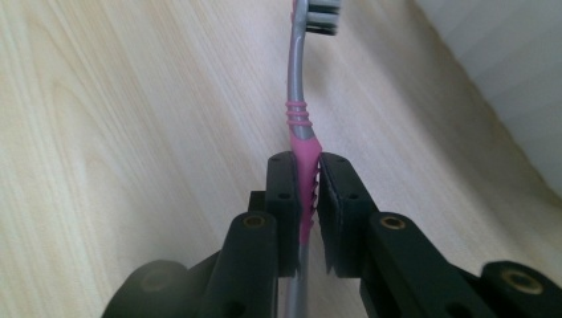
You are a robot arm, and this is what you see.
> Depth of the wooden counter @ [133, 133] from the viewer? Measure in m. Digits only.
0.138
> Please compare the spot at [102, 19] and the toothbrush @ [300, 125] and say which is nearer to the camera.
toothbrush @ [300, 125]
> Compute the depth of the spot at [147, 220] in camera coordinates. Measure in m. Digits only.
0.131
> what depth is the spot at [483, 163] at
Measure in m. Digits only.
0.128
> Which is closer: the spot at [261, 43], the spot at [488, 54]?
spot at [488, 54]
